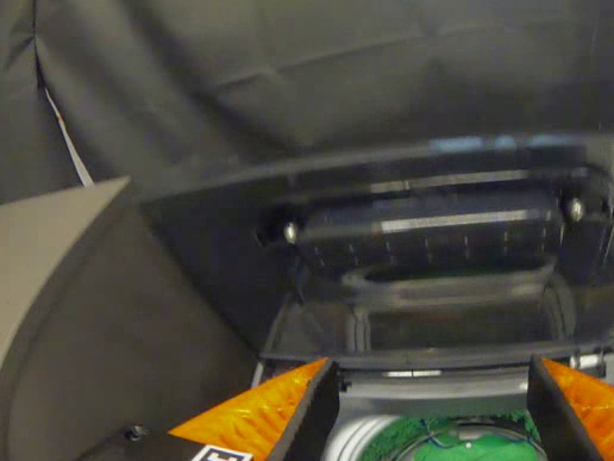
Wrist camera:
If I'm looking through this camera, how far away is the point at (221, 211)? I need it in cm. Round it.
Approx. 24 cm.
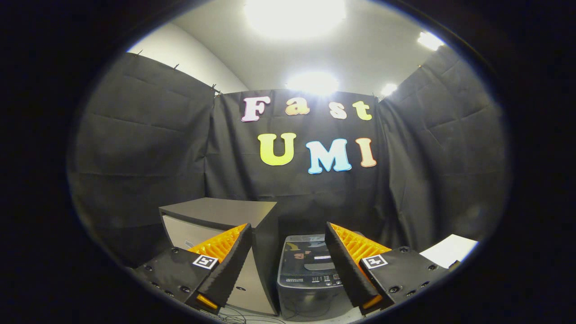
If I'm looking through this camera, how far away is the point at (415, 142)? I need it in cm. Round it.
Approx. 89 cm.
